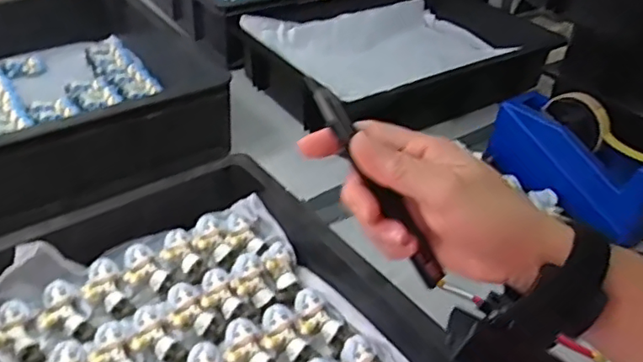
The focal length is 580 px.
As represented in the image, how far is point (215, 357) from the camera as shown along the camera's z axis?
46.4cm

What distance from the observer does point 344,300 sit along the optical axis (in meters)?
0.52

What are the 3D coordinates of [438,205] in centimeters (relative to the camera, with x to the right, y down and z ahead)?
(6.1, 1.3, 31.2)

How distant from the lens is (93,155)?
66.3cm

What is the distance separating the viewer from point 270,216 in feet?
1.92

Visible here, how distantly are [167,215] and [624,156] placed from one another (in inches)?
18.84

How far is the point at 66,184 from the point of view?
0.66 m

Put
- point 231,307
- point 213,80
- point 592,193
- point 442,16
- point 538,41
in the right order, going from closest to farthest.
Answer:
point 231,307
point 592,193
point 213,80
point 538,41
point 442,16

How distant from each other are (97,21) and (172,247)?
0.55 meters

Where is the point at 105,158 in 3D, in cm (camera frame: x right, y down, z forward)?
(-25.8, -2.6, 66.8)

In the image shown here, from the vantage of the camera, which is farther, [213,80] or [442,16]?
[442,16]

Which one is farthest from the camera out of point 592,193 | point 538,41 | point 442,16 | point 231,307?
point 442,16

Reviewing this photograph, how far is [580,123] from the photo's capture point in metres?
0.65

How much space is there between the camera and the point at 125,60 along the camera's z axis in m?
0.90

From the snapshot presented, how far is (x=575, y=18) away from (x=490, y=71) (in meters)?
0.16

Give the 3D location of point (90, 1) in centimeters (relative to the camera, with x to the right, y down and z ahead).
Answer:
(-38.1, -29.6, 91.5)

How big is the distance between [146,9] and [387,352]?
63.7cm

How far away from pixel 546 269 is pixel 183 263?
350 mm

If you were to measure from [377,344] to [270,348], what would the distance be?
0.09 metres

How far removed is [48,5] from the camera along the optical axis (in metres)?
0.87

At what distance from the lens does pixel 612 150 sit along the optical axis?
2.054 ft

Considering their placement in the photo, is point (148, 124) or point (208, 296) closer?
point (208, 296)
